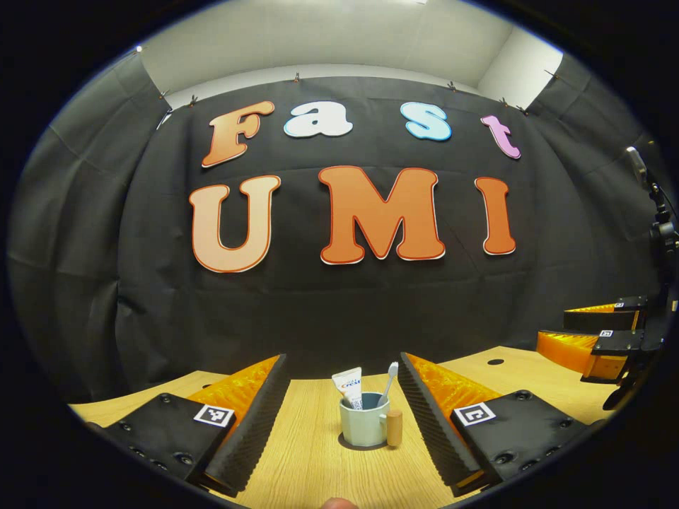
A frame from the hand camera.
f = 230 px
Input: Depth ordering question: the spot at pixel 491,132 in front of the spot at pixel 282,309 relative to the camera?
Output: no
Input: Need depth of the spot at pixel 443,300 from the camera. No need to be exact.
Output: approx. 63 cm
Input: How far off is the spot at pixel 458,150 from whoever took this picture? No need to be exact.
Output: approx. 68 cm
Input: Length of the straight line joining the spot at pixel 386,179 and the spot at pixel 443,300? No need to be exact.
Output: approx. 46 cm
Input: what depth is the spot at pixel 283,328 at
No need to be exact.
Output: approx. 58 cm
